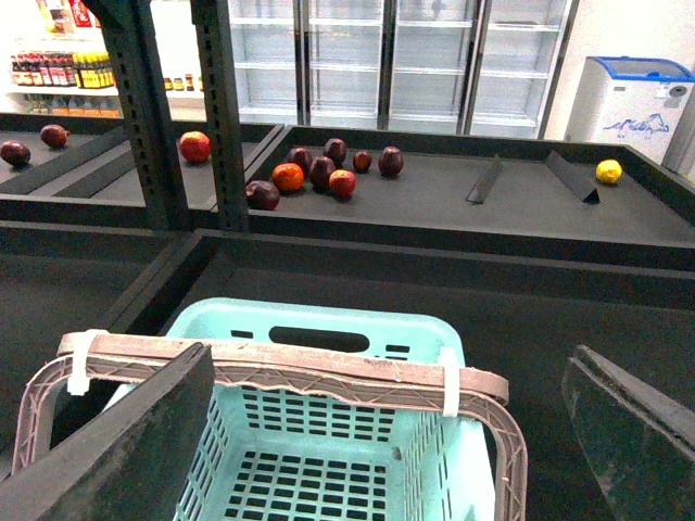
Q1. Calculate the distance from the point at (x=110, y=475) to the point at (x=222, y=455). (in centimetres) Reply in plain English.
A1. Just about 46.5 cm.

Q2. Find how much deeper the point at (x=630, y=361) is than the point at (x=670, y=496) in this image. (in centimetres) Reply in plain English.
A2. It's 60.0 cm farther away.

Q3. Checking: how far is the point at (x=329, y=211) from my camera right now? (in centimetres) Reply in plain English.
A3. Roughly 113.6 cm from the viewpoint.

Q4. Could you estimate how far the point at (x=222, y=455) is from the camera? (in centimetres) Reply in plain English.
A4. The point at (x=222, y=455) sits about 48.3 cm away.

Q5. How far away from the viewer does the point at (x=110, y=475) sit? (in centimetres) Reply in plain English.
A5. Approximately 6.7 cm.

